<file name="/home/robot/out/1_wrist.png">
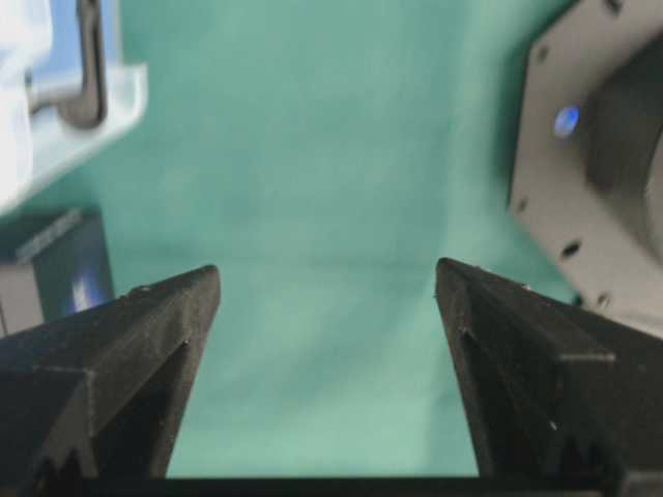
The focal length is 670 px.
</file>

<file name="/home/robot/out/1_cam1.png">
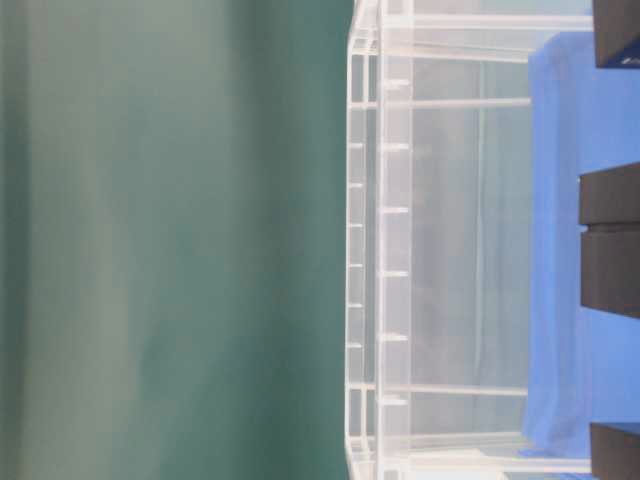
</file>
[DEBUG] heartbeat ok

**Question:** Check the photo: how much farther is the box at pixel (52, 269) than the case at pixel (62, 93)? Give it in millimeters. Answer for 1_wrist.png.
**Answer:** 75

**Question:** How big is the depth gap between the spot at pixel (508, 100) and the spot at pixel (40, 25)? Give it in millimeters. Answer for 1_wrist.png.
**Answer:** 152

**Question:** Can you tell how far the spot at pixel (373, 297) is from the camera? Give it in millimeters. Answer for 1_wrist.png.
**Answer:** 427

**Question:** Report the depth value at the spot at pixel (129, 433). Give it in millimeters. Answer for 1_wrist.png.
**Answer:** 121

